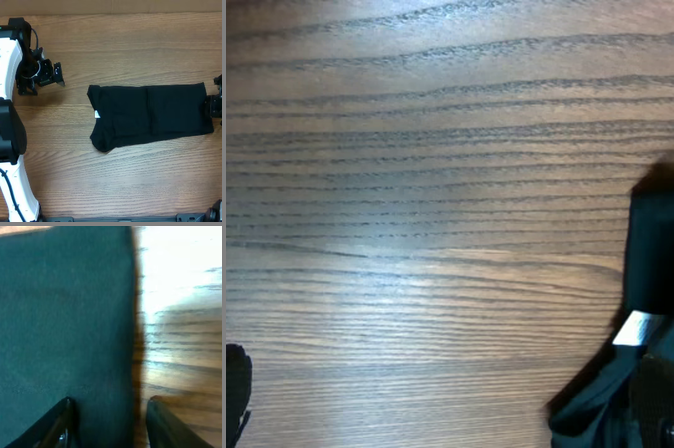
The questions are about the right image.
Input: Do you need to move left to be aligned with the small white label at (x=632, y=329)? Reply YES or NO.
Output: NO
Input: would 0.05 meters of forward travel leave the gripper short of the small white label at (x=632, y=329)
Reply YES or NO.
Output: YES
